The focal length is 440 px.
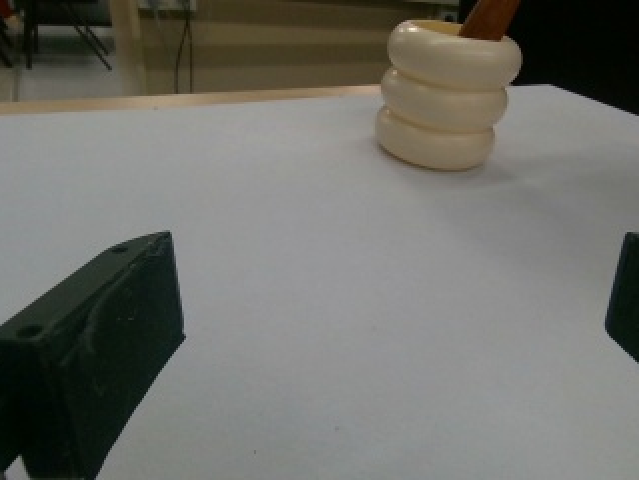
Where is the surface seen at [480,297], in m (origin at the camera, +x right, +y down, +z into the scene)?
(0.084, 0.030, 0.222)

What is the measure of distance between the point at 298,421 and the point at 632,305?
0.375 ft

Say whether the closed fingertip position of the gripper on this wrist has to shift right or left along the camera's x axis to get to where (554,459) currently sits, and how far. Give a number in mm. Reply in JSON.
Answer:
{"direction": "right", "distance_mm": 68}

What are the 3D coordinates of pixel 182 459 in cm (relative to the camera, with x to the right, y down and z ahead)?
(-4.4, 7.1, 14.3)

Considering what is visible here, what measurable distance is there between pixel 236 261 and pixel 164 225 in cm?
5.3

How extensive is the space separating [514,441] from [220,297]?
137 mm

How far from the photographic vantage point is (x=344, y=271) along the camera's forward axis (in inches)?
9.06

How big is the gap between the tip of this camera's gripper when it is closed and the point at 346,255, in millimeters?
132

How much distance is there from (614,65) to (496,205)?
0.665m

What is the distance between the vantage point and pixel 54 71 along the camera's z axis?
2792 millimetres

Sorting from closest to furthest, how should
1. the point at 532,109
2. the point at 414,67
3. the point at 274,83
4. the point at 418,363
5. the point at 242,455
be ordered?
1. the point at 242,455
2. the point at 418,363
3. the point at 414,67
4. the point at 532,109
5. the point at 274,83

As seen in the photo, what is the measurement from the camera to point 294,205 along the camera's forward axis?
0.284 m

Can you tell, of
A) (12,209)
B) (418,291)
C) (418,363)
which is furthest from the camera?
(12,209)

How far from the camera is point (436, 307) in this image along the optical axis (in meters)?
0.213

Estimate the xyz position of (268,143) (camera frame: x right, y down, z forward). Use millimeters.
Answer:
(-42, -81, 364)

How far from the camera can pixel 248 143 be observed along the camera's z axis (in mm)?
360

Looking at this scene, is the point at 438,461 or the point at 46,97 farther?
the point at 46,97

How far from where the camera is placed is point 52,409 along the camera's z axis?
2.36 inches

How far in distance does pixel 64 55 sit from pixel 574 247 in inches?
144.75

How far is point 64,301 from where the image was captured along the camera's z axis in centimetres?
6.6

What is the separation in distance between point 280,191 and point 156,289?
21.6cm

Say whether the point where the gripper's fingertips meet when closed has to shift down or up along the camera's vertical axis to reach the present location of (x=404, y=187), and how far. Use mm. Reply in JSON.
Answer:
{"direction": "up", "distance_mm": 42}

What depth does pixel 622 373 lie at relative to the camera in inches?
7.34

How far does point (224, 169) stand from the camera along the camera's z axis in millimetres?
317

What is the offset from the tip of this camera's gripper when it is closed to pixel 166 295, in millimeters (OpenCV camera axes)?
(-48, 9, -22)

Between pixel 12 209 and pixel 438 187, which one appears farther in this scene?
pixel 438 187
